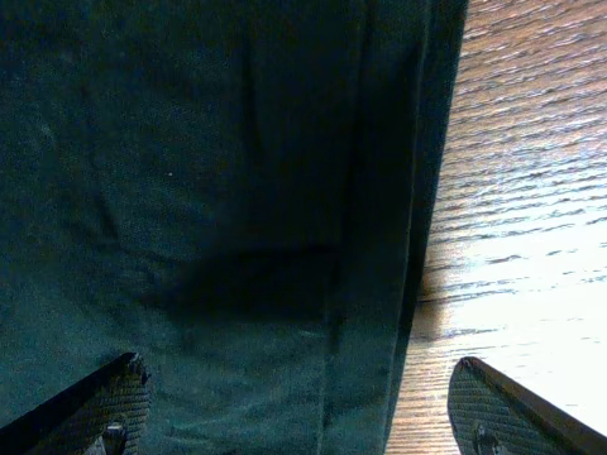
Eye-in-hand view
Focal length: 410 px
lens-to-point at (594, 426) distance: 11.0 cm
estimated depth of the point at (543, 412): 6.6 cm
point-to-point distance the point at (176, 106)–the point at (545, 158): 8.1 cm
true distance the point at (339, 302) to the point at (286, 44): 6.2 cm
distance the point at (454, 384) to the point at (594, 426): 4.8 cm
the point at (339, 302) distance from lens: 10.6 cm
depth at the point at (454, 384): 9.6 cm
